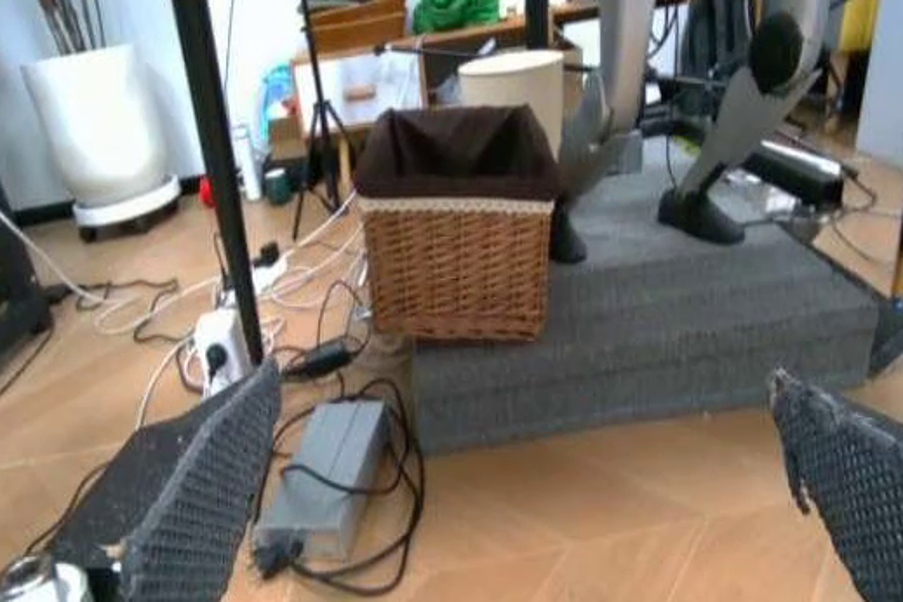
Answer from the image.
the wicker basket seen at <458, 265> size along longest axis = 27.9cm
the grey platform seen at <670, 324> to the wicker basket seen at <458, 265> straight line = 36.2cm
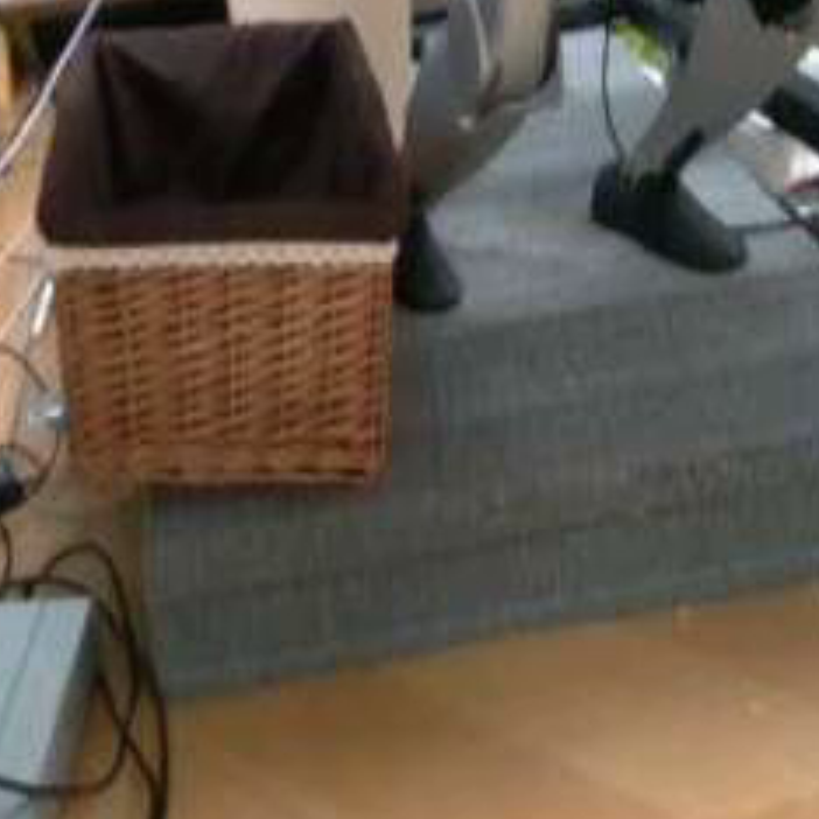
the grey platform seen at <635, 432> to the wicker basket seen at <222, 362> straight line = 39.1cm
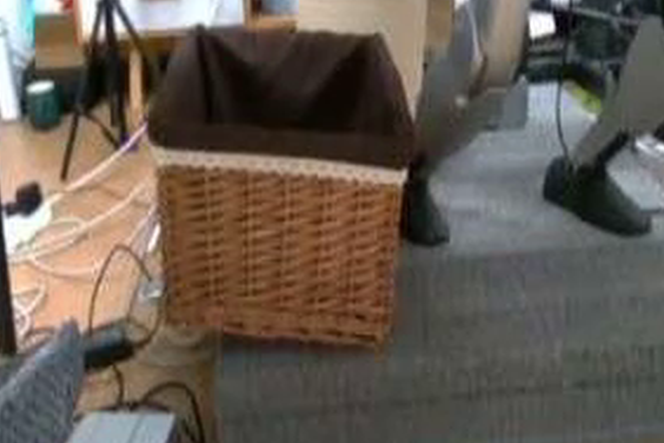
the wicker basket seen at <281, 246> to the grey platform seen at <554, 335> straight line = 36.4cm
